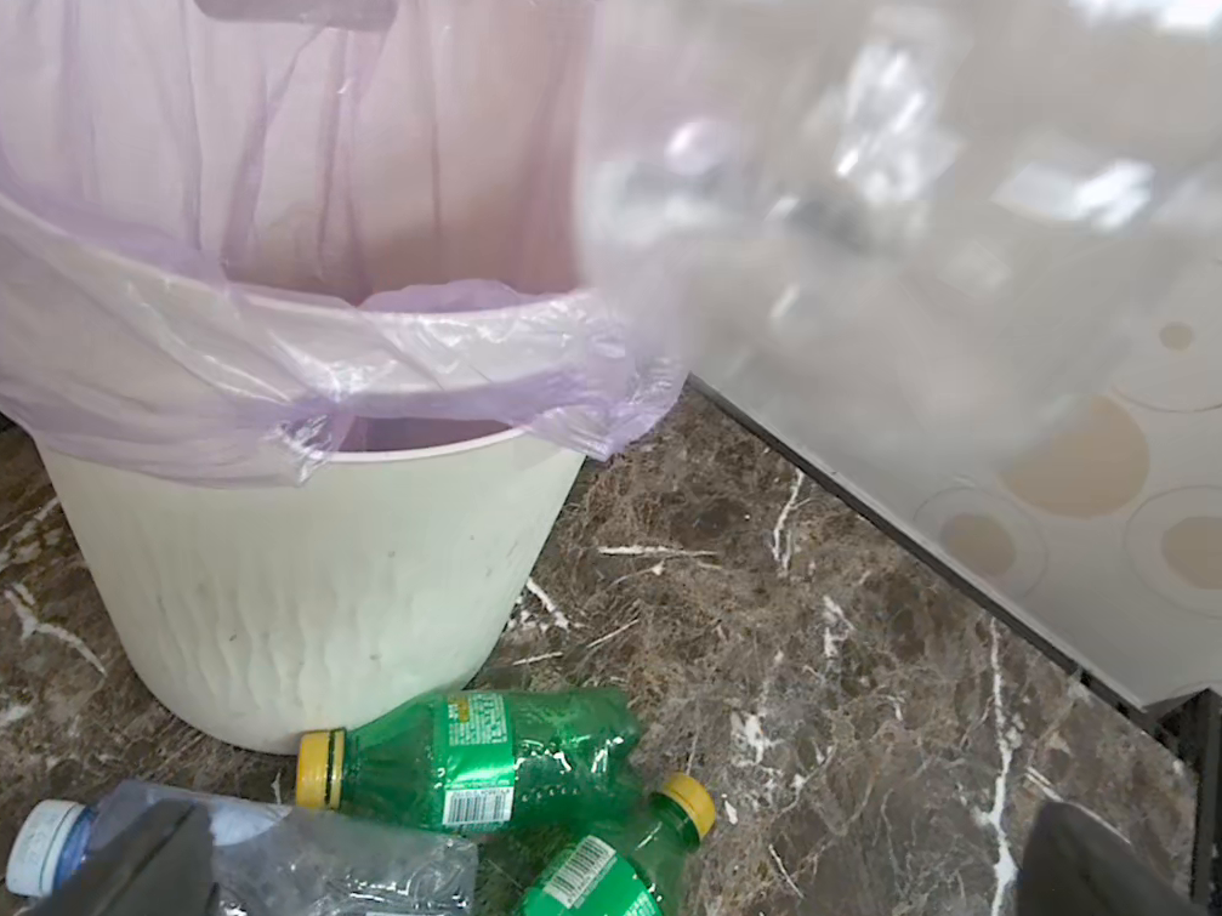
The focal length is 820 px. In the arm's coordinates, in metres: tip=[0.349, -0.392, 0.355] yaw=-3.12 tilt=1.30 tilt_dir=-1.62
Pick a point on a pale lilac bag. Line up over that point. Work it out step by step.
Pale lilac bag: pixel (165, 163)
Going straight down, the gripper lands: below the picture
Offset right in the picture ≈ -0.179 m
Offset up in the picture ≈ 0.317 m
Picture right, in the arm's axes = (cos(yaw), sin(yaw)) = (cos(-3.12), sin(-3.12)) = (-1.000, -0.022)
Picture up, in the arm's axes = (-sin(yaw), cos(yaw)) = (0.022, -1.000)
Move = offset right * picture right + offset up * picture up = -0.179 * (-1.000, -0.022) + 0.317 * (0.022, -1.000) = (0.186, -0.313) m
Target = tip + move = (0.349, -0.392) + (0.186, -0.313) = (0.535, -0.705) m
Length of the move = sqrt(0.186^2 + (-0.313)^2) = 0.364 m
Lined up already (within 0.02 m)? 0.364 >= 0.02, so no
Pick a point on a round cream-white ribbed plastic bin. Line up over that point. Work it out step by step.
Round cream-white ribbed plastic bin: pixel (318, 599)
Going straight down, the gripper lands: below the picture
Offset right in the picture ≈ -0.063 m
Offset up in the picture ≈ 0.136 m
Picture right, in the arm's axes = (cos(yaw), sin(yaw)) = (cos(-3.12), sin(-3.12)) = (-1.000, -0.022)
Picture up, in the arm's axes = (-sin(yaw), cos(yaw)) = (0.022, -1.000)
Move = offset right * picture right + offset up * picture up = -0.063 * (-1.000, -0.022) + 0.136 * (0.022, -1.000) = (0.066, -0.135) m
Target = tip + move = (0.349, -0.392) + (0.066, -0.135) = (0.415, -0.527) m
Length of the move = sqrt(0.066^2 + (-0.135)^2) = 0.150 m
Lined up already (within 0.02 m)? 0.150 >= 0.02, so no
